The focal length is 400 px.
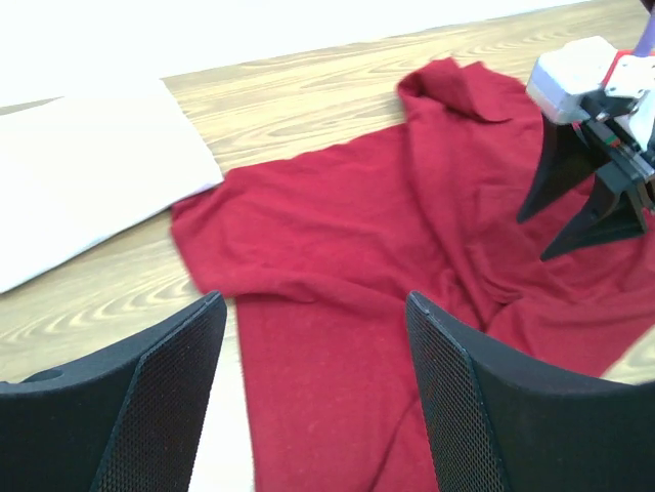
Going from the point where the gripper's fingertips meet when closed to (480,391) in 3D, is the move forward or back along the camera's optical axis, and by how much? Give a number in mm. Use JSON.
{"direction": "back", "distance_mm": 71}

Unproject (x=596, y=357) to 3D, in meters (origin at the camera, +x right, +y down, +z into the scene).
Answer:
(0.253, 0.101, 0.377)

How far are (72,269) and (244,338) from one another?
0.640 feet

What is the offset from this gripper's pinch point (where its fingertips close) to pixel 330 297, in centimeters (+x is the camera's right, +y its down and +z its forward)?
(0.6, 2.7, 24.4)

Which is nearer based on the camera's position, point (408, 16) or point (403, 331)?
point (403, 331)

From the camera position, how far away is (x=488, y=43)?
0.593 meters

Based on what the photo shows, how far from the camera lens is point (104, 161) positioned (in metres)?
0.430

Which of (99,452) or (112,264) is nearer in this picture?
(99,452)

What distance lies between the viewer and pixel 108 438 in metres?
0.074

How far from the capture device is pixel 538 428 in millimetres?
56

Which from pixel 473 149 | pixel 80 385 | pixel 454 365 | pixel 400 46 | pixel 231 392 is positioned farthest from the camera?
pixel 400 46

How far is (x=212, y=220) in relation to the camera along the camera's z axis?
433mm

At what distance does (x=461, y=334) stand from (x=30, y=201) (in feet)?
1.498

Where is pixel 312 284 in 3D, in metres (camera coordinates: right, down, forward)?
(-0.017, 0.033, 0.395)

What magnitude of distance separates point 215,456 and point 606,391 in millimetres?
353

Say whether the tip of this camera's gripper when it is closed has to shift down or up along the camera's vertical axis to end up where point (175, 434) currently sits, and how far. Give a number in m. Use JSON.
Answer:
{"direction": "down", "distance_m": 0.029}

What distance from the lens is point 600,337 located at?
386 mm

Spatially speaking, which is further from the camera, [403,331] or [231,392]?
[403,331]

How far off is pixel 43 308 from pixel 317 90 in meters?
0.403

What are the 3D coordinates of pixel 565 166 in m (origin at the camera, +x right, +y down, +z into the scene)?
(0.194, -0.070, 0.328)

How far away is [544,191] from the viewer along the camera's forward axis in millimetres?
348

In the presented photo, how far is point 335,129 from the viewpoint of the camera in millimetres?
502

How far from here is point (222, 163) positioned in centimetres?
47.2

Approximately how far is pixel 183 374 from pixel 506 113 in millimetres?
532

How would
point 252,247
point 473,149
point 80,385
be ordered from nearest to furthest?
point 80,385 < point 252,247 < point 473,149

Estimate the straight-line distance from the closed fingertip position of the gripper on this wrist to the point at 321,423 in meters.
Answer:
0.235
